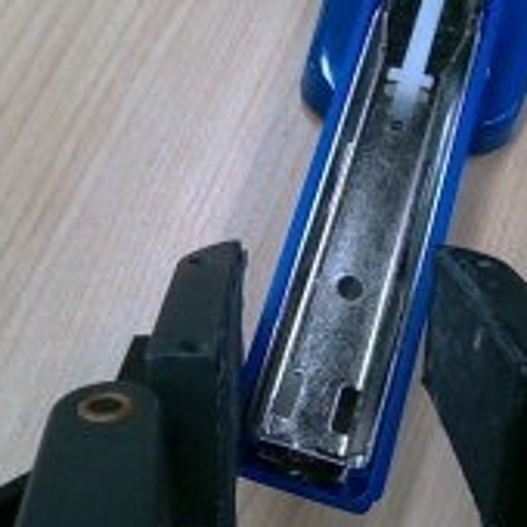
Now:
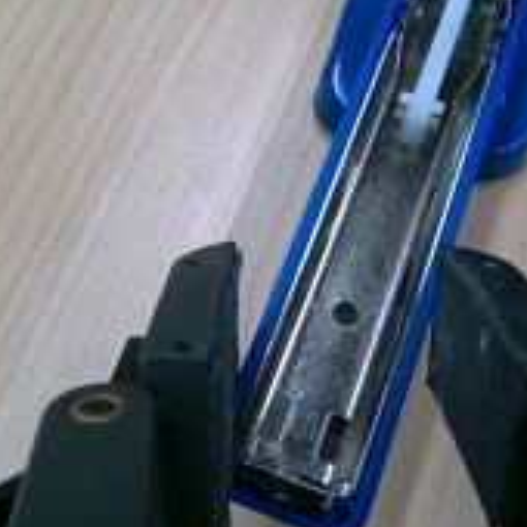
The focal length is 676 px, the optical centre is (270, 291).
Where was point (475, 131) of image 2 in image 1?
[464, 104]
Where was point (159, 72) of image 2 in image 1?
[147, 51]
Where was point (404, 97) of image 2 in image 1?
[393, 73]
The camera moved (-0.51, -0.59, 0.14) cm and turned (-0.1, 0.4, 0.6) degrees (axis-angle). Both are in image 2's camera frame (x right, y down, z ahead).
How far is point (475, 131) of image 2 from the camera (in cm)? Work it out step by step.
In image 1: (464, 104)
Lens distortion: small
Corrected for the turn = (464, 104) rotated by (0.1, -0.4, -0.6) degrees = (457, 101)
Disparity in y = 101 - 131 = -30 px
Pixels from centre = 101 - 291 = -190 px
Depth = (focal length · move down - pixels from centre · move ahead) / disparity = (676 · (-0.59) - (-190) · 0.14) / (-30) = (-398.84 - (-26.6)) / (-30) = -372.24 / (-30) = 12.4 cm
